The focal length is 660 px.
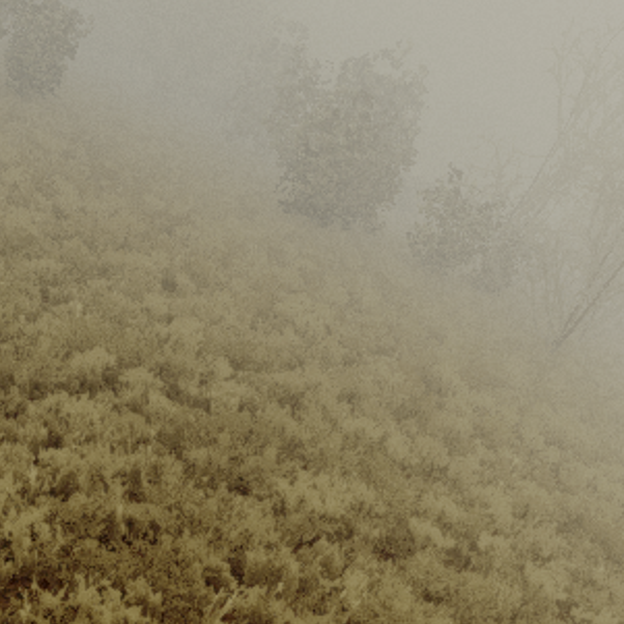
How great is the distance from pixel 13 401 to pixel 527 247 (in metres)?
23.8

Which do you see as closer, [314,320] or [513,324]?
[314,320]

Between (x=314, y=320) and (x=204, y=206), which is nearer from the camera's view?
(x=314, y=320)

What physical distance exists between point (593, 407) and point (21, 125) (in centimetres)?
1779

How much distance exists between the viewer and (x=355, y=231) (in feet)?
92.8

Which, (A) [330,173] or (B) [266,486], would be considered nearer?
(B) [266,486]

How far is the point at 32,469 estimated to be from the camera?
546cm

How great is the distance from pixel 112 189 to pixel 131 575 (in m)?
14.2

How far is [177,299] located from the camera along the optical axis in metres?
11.0

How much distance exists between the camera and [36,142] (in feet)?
63.1

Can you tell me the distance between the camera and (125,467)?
20.6 ft

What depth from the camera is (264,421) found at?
25.1 ft

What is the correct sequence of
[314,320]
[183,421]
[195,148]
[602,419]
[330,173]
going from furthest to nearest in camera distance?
1. [195,148]
2. [330,173]
3. [602,419]
4. [314,320]
5. [183,421]

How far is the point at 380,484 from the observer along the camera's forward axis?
715 centimetres

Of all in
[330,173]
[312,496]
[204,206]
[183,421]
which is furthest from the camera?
[330,173]

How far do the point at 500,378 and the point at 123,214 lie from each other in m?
9.10

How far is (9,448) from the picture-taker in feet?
19.4

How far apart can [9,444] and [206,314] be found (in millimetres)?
5218

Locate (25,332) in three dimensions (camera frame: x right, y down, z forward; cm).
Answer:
(-348, 31, 828)

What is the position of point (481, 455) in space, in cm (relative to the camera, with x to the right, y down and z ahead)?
(269, 228, 1016)

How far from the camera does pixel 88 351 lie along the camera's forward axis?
778 centimetres
